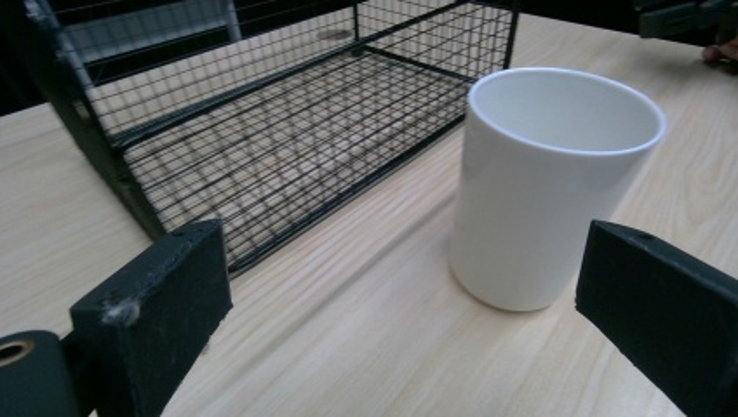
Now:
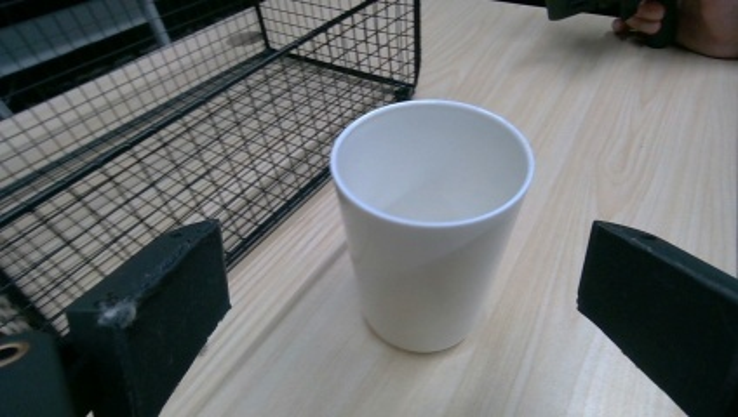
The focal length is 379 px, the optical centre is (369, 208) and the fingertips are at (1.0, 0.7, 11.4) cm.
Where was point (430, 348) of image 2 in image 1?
[516, 307]
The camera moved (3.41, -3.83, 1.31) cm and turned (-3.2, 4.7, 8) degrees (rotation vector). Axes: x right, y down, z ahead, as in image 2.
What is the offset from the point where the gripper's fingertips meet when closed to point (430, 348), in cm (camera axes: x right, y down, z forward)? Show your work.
Same point in image 1: (516, 307)
Lens distortion: small
Without the rotation = (516, 307) rotated by (3.2, -4.7, -8) degrees = (490, 264)
Shift in y = 264 − 348 = -84 px
Pixels from centre = 264 − 208 = 56 px
Depth = (focal length × move down − pixels from centre × move ahead) ÷ shift = (379 × (-3.83) − 56 × 1.31) ÷ (-84) = (-1451.57 − 73.36) ÷ (-84) = -1524.93 ÷ (-84) = 18.2 cm
Right of the camera = (x − centre x) × depth ÷ focal length = (430 − 369) × 18.2 ÷ 379 = 2.9 cm
Down from the camera = (y − centre y) × depth ÷ focal length = (348 − 208) × 18.2 ÷ 379 = 6.7 cm
Offset = (right, down, depth) − fingertips = (2.9, 6.7, 18.2) − (1.0, 0.7, 11.4) = (1.9, 6.0, 6.8) cm
Would closing now pinch that exact spot? no
